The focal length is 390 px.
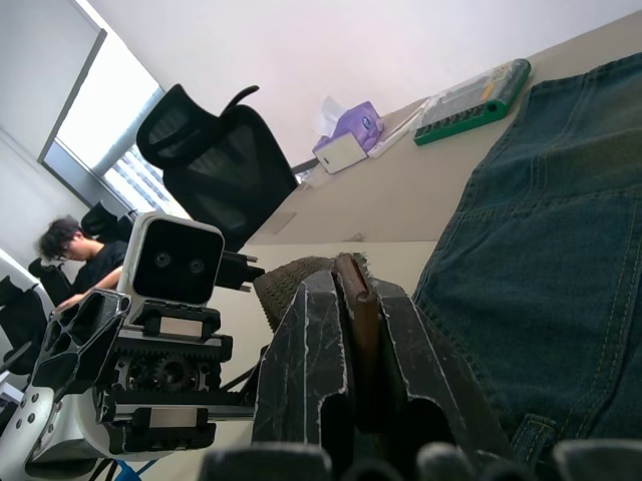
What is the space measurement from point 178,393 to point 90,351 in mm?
38

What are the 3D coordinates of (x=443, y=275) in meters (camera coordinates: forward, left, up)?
(0.322, -0.099, -0.028)

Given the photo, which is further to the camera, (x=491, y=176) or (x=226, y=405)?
(x=491, y=176)

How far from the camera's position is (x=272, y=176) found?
1.058 m

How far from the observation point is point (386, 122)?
80.5 cm

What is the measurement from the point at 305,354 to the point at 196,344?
0.134 metres

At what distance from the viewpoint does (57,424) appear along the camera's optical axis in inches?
8.34

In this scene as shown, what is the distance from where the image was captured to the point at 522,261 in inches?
11.18

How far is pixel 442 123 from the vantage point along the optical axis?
0.561m

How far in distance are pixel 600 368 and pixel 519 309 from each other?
62 mm

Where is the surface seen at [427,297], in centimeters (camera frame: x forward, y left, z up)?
(31.6, -8.5, -4.5)

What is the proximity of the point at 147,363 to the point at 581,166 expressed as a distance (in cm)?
34.2

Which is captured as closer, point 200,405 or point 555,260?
point 200,405

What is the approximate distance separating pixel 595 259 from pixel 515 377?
95 mm

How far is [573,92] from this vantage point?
1.379 feet

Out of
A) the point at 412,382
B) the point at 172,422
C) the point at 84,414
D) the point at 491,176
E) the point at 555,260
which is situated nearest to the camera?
the point at 412,382

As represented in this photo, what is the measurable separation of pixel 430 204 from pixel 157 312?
0.334 m

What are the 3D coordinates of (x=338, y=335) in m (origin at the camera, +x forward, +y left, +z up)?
(0.065, -0.003, -0.016)

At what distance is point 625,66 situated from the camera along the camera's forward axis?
0.392 meters

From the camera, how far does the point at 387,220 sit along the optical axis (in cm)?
47.8

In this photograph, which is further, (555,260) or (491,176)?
(491,176)

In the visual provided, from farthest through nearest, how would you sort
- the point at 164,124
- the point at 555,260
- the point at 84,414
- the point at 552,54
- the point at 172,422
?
the point at 164,124 > the point at 552,54 > the point at 555,260 > the point at 84,414 > the point at 172,422

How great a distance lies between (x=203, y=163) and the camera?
1.094m
